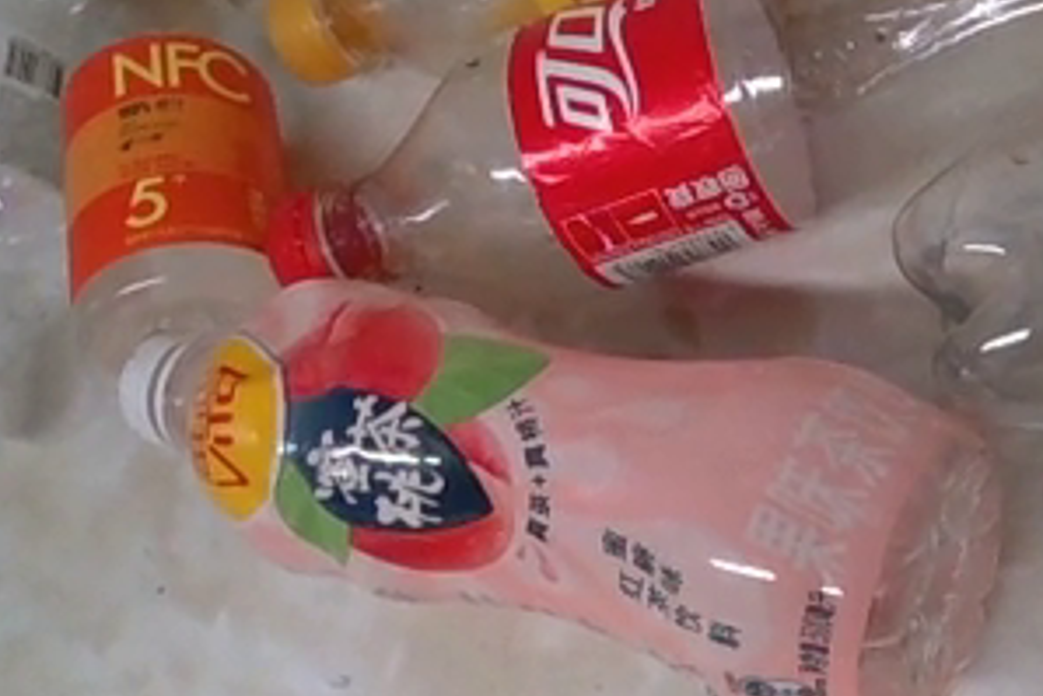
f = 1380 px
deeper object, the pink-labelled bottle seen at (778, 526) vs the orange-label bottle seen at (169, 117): The orange-label bottle.
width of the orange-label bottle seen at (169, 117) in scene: 0.05 m.
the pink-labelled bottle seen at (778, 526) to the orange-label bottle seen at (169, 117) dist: 0.21 m.
